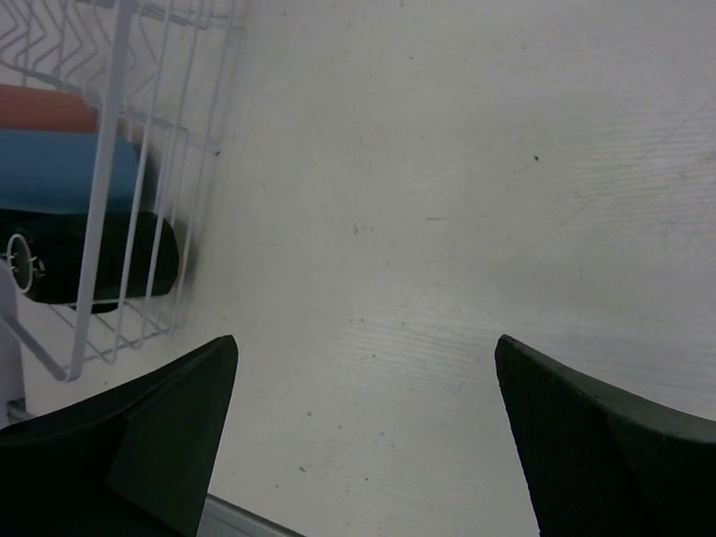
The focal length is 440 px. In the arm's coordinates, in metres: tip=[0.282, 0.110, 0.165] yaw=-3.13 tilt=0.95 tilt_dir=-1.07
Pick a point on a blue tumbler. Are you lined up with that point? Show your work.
Blue tumbler: at (66, 173)
Spot straight below the gripper: (499, 287)
Offset right in the picture ≈ -0.349 m
Offset up in the picture ≈ 0.088 m
Picture right, in the arm's axes = (cos(yaw), sin(yaw)) = (cos(-3.13), sin(-3.13)) = (-1.000, -0.012)
Picture up, in the arm's axes = (-sin(yaw), cos(yaw)) = (0.012, -1.000)
Move = offset right × picture right + offset up × picture up = -0.349 × (-1.000, -0.012) + 0.088 × (0.012, -1.000) = (0.350, -0.084) m
Target = tip + move = (0.282, 0.110) + (0.350, -0.084) = (0.632, 0.026) m
Distance to move = √(0.350² + (-0.084)²) = 0.360 m
Lined up (within 0.02 m)? 0.360 ≥ 0.02, so no
